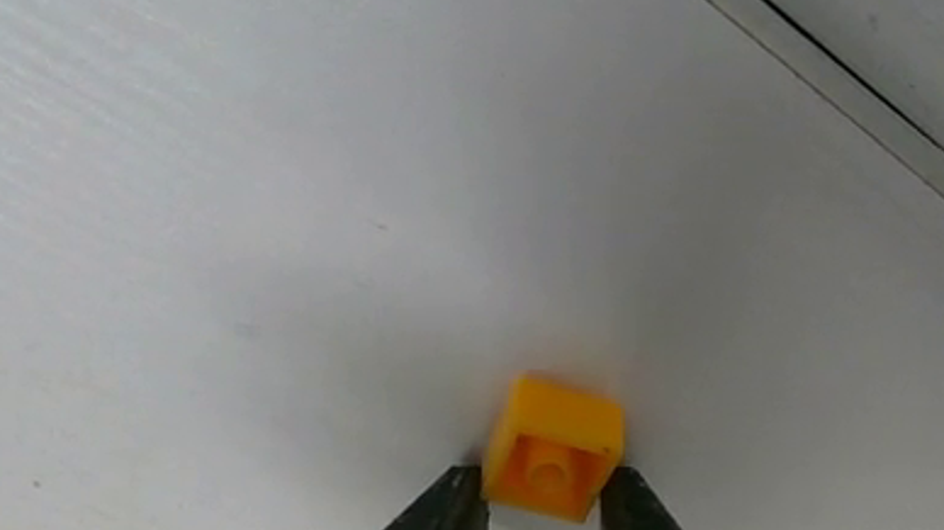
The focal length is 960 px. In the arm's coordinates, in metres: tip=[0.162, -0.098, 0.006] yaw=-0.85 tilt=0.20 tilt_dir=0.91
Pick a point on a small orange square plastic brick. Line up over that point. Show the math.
Small orange square plastic brick: pixel (553, 446)
Spot straight below the gripper: (536, 486)
Offset right in the picture ≈ 0.003 m
Offset up in the picture ≈ 0.016 m
Picture right, in the arm's axes = (cos(yaw), sin(yaw)) = (cos(-0.85), sin(-0.85)) = (0.660, -0.751)
Picture up, in the arm's axes = (-sin(yaw), cos(yaw)) = (0.751, 0.660)
Move = offset right · picture right + offset up · picture up = 0.003 · (0.660, -0.751) + 0.016 · (0.751, 0.660) = (0.014, 0.008) m
New position = tip + move = (0.162, -0.098) + (0.014, 0.008) = (0.176, -0.090) m
Length of the move = √(0.014² + 0.008²) = 0.016 m
Lined up already (within 0.02 m)? 0.016 < 0.02, so yes
